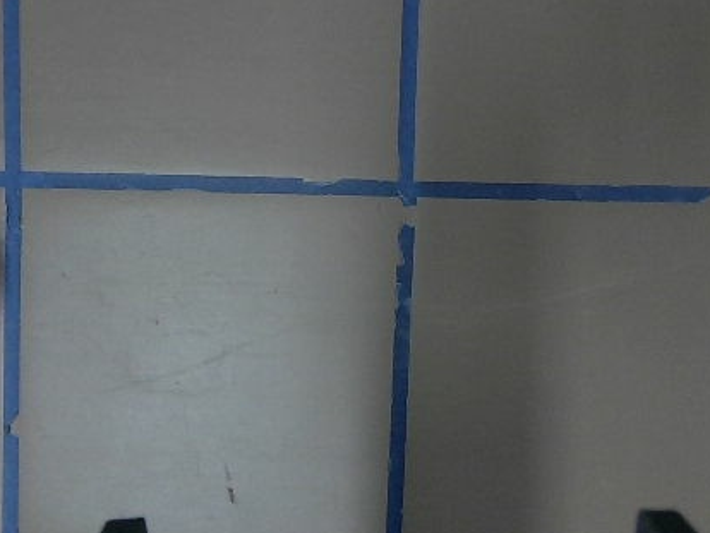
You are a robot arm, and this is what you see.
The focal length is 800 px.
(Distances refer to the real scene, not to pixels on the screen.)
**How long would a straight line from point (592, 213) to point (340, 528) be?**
251 mm

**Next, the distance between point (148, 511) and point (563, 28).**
391 mm

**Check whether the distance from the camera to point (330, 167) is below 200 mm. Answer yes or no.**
no

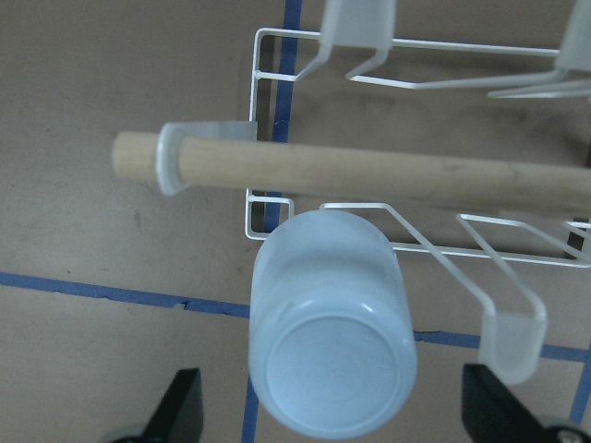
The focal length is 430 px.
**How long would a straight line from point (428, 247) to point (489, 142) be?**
79 mm

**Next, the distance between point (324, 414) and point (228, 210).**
178 mm

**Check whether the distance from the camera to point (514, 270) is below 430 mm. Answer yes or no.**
yes

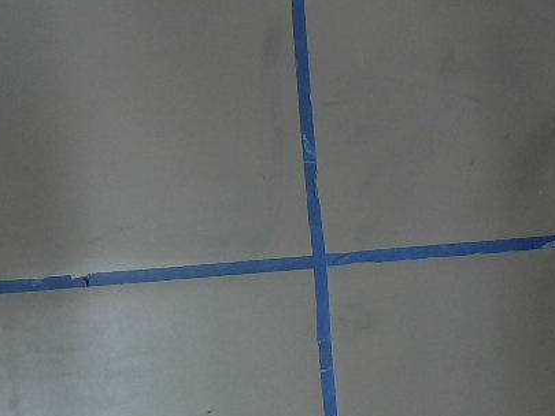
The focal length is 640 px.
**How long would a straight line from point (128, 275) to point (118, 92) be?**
142 mm

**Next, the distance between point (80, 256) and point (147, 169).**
85 mm

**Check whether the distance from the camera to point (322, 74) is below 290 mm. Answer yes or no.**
no

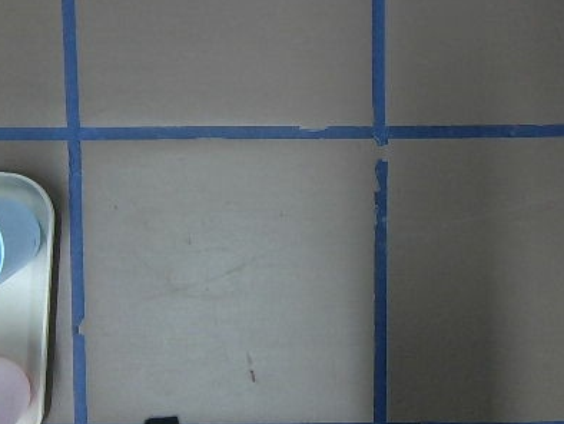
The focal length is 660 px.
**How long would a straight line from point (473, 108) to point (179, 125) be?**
230 mm

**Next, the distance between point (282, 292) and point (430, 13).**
247 mm

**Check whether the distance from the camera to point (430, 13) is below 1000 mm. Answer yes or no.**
yes

